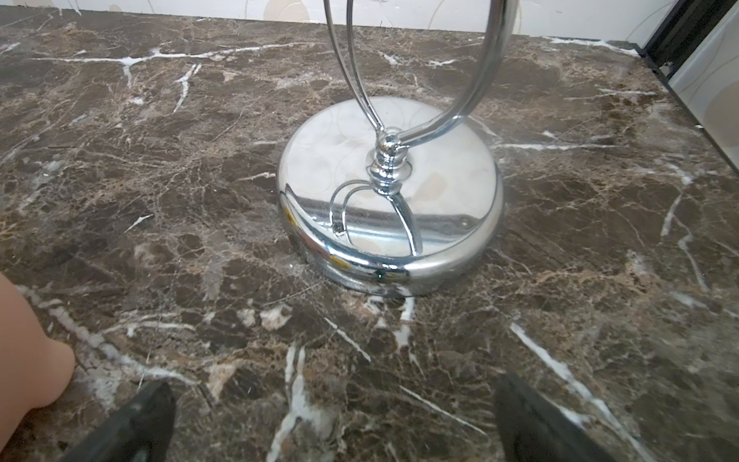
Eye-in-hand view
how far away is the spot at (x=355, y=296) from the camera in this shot Somewhere near 183 millimeters.
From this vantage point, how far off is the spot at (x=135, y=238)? 187 millimeters or so.
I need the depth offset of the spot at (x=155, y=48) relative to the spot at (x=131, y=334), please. by 141 millimeters
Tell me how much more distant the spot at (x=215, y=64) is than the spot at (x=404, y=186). Around 94 millimeters deeper.
